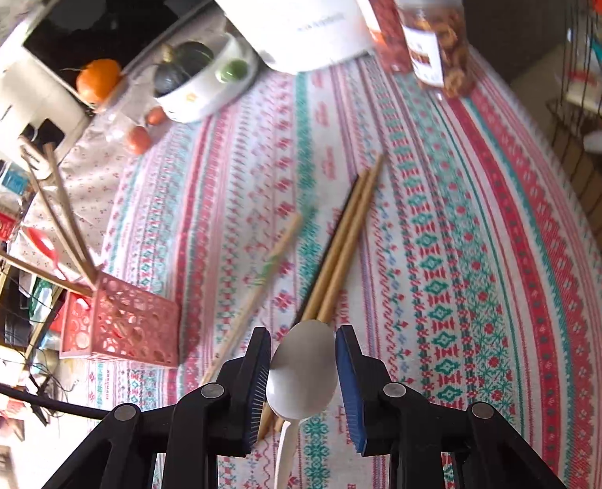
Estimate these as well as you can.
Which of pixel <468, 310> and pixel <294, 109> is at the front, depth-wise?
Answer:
Pixel <468, 310>
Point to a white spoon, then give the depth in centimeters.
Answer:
<302, 377>, 11.2 cm
